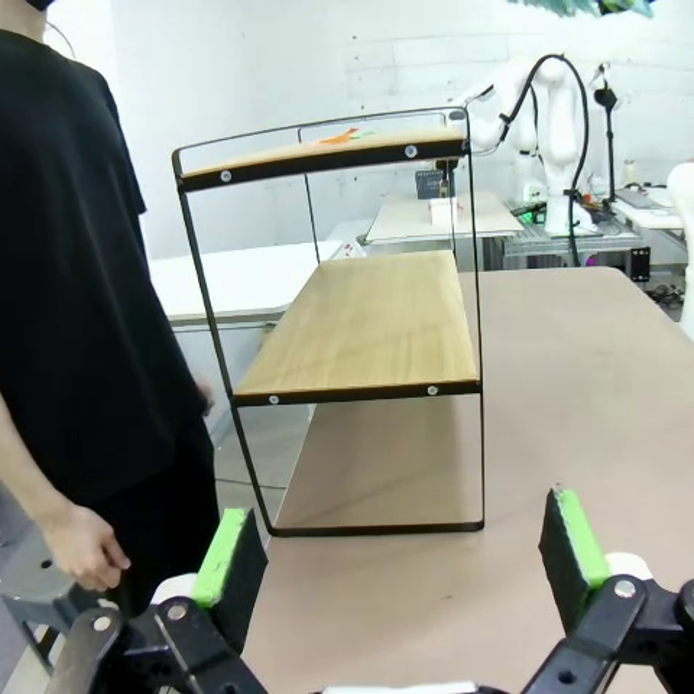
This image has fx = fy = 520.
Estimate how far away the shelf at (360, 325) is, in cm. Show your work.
Real size ~ 19.6 cm
Edges: (270, 333), (466, 317)
Size in the image = sqrt((466 - 270)**2 + (333 - 317)**2) = 197 px
Depth = focal length * real size / size in the image = 520 * 19.6 / 197 = 51.7 cm
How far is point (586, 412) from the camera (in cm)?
60.7
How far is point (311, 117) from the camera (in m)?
3.175
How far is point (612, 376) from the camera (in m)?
0.673
